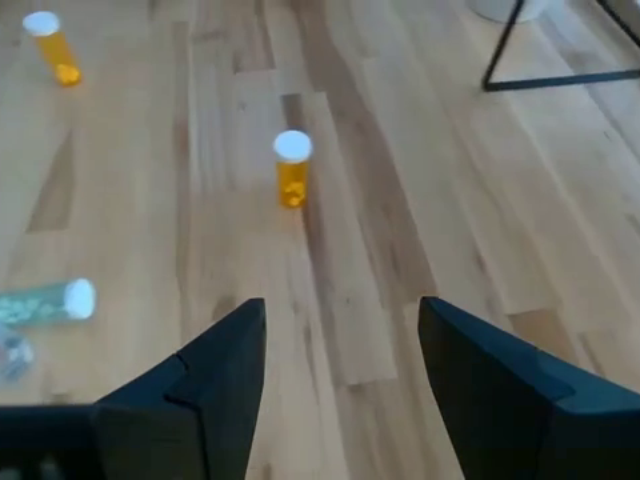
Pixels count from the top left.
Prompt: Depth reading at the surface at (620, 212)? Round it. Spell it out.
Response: Thirty-six centimetres

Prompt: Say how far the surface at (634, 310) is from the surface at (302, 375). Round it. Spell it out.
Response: Twenty-five centimetres

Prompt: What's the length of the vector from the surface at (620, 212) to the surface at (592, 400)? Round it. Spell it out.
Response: Thirty-seven centimetres

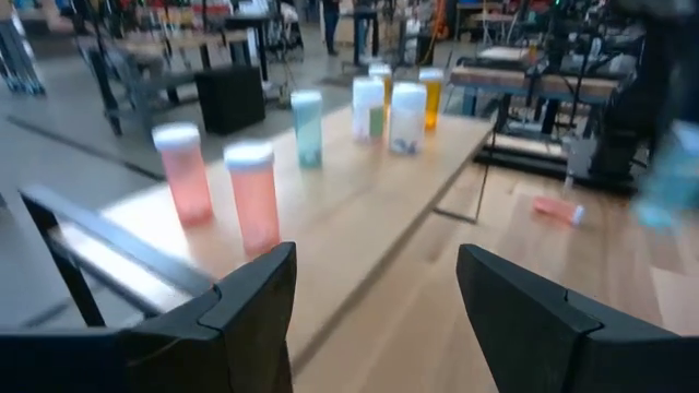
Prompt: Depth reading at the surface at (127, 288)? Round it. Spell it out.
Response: Nineteen centimetres

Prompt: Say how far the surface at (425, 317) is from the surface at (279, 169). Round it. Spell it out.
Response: Twenty centimetres

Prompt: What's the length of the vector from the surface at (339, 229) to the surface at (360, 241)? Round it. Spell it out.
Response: Two centimetres

